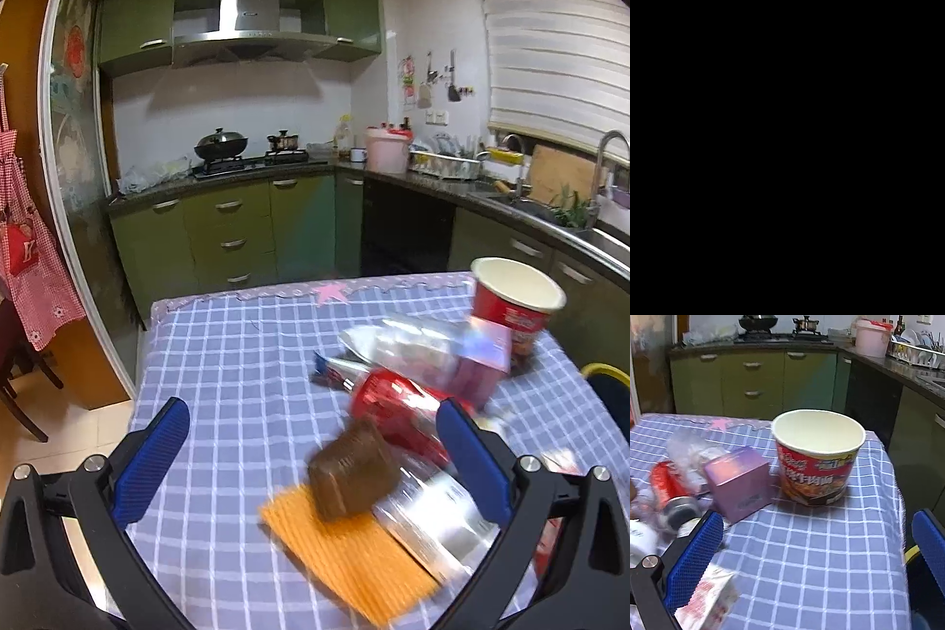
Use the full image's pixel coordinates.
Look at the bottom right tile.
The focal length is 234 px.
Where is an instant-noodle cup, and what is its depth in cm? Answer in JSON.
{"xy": [817, 461], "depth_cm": 28.7}
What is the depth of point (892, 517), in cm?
33.8
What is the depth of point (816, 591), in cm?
21.5
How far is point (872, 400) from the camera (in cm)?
114.4
